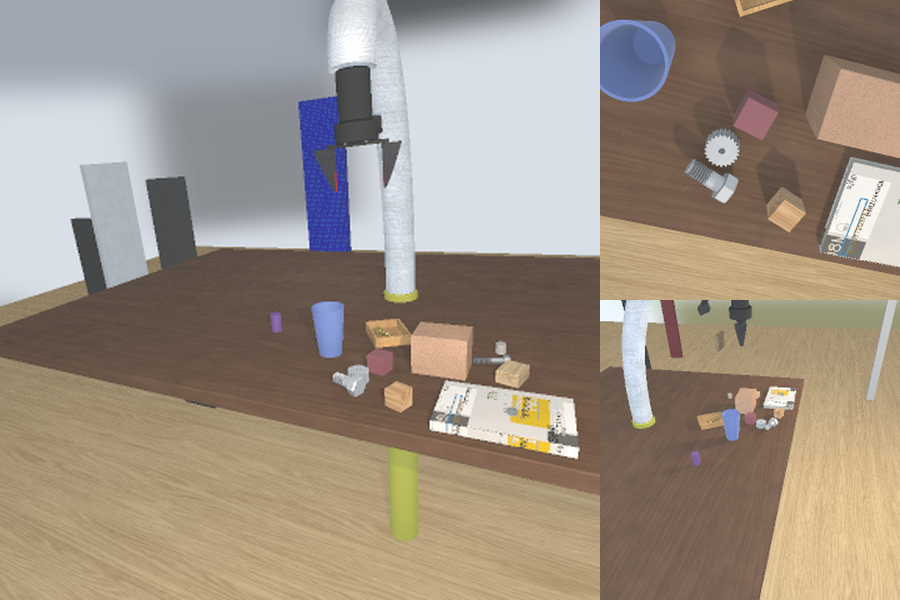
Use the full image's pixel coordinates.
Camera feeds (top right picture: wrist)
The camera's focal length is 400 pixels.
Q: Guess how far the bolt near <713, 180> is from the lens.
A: 44.5 centimeters.
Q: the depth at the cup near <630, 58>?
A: 39.2 centimeters.
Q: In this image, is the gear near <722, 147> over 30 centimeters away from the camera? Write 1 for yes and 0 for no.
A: 1
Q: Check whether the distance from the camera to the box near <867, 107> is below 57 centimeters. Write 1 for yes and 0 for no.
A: 1
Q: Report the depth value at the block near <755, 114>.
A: 40.5 centimeters.
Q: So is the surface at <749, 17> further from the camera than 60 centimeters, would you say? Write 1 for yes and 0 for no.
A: 0
